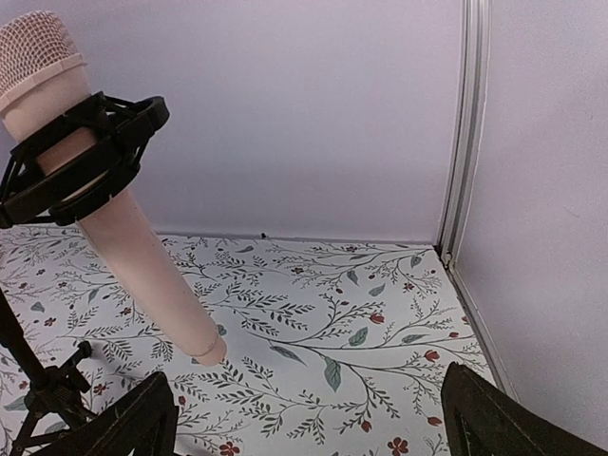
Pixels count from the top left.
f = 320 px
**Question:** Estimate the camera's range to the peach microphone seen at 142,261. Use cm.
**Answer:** 14.8 centimeters.

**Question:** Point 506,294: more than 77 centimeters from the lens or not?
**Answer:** No.

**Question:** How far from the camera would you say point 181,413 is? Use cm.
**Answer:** 22.4 centimeters.

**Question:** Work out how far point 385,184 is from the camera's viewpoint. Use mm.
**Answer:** 474 millimeters.

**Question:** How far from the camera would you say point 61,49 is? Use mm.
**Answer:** 92 millimeters.

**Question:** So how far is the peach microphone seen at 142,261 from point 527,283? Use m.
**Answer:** 0.349 meters.

